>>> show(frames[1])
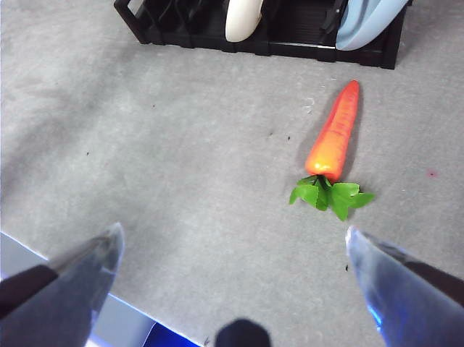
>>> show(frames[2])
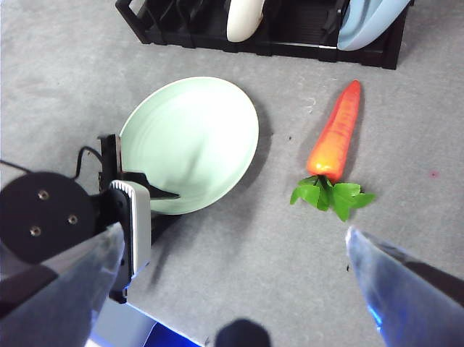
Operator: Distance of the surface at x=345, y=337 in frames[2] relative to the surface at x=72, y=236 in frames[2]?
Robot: 25.7cm
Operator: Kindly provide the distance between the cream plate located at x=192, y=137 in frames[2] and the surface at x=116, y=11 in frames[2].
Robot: 34.7cm
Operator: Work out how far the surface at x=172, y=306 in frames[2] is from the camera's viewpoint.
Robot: 36.8cm
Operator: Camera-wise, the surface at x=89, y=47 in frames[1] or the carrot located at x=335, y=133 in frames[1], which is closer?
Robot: the carrot located at x=335, y=133 in frames[1]
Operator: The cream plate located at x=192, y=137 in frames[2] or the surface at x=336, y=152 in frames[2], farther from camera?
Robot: the cream plate located at x=192, y=137 in frames[2]
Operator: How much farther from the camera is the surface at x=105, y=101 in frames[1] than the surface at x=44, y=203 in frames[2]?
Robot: 31.4cm
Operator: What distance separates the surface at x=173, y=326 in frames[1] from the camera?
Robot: 36.0cm
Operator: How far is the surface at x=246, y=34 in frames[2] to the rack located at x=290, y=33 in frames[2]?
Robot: 7.7cm
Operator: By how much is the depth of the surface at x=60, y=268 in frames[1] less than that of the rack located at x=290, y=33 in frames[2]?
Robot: 37.2cm
